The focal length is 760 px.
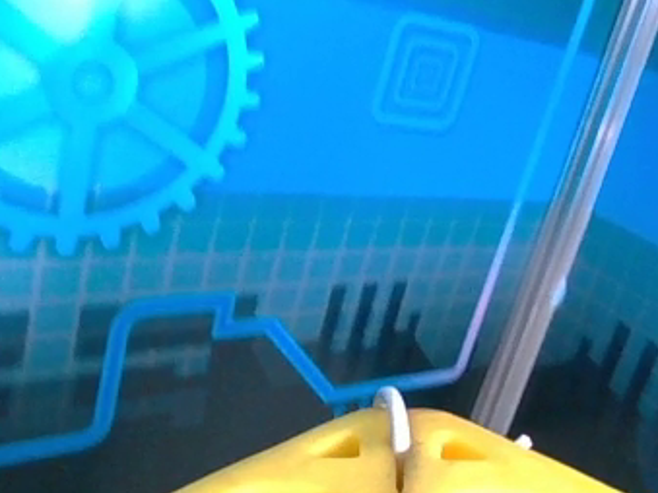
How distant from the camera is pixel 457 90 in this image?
2.556 ft

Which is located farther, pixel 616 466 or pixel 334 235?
pixel 616 466

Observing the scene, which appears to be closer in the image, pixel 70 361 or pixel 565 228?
pixel 70 361

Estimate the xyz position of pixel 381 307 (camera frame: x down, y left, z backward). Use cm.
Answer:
(6.9, -6.1, -87.3)

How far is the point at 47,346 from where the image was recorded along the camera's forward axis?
0.669m

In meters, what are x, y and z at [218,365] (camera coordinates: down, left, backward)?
(0.118, 0.109, -0.783)

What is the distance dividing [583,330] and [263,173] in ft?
1.610

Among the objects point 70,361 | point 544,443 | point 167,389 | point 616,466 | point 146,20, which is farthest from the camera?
point 544,443

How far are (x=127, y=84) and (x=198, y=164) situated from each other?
0.098m

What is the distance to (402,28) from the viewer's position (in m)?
0.707

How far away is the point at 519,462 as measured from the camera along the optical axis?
7.7 cm

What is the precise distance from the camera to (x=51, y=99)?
1.884 ft

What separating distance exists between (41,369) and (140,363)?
89 mm

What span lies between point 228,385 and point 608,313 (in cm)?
46.8

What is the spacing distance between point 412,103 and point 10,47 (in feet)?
1.239

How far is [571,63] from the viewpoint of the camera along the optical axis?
0.850 m

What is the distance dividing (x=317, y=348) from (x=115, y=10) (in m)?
0.429

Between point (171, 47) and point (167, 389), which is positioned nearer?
point (171, 47)

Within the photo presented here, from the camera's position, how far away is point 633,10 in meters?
0.836

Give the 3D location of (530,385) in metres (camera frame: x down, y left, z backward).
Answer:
(0.188, -0.276, -1.030)

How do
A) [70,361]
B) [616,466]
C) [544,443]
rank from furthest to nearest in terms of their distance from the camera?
1. [544,443]
2. [616,466]
3. [70,361]

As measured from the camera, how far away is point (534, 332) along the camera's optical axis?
1002 mm

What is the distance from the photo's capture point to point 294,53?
0.661 meters
